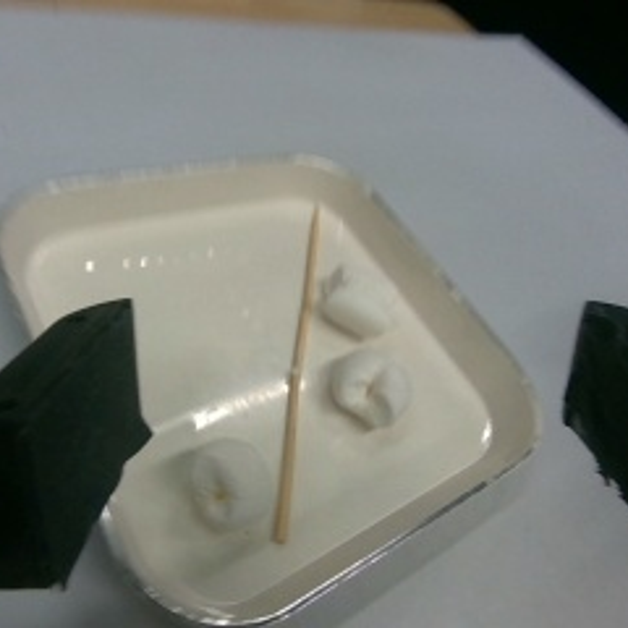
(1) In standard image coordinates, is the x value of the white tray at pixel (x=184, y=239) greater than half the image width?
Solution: no
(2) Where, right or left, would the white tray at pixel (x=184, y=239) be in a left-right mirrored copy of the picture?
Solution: right
